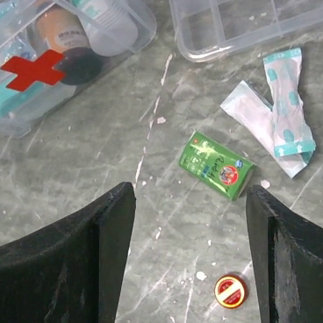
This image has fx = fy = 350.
**Tell me whether the surface at (42, 282) is closer to the camera than the red cross at (31, 72).**
Yes

**Tell me whether the small green box at (216, 166) is closer to the camera than the surface at (72, 99).**
Yes

**The red cross at (31, 72) to the round red tin at (231, 291), how far? Measure in centimeters. Round it. Answer in a sentence.**
The distance separating the red cross at (31, 72) and the round red tin at (231, 291) is roughly 25 centimetres.

**Looking at this photo, what's the depth of the surface at (205, 154)? Measure in centimeters. Round it. Answer in a sentence.**
In this image, the depth of the surface at (205, 154) is roughly 28 centimetres.

**Can you tell how far the round red tin at (231, 291) is from the camera? Measure in centimeters. Round it. Answer in a sentence.**
Along the camera's viewing axis, the round red tin at (231, 291) is 27 centimetres out.

**How much distance lies between the surface at (72, 99) and the small green box at (216, 166), point to point? Measure in centimeters. Round it. Answer in a sentence.**
The distance from the surface at (72, 99) to the small green box at (216, 166) is 18 centimetres.

**Distance between the surface at (194, 210) and the surface at (205, 154) please
Measure in centimeters. Round it. Answer in a sentence.**
The vector from the surface at (194, 210) to the surface at (205, 154) has a length of 5 centimetres.

**What's the camera's distance to the surface at (230, 253)? Measure in centimeters. Round it. Answer in a sentence.**
Along the camera's viewing axis, the surface at (230, 253) is 28 centimetres out.

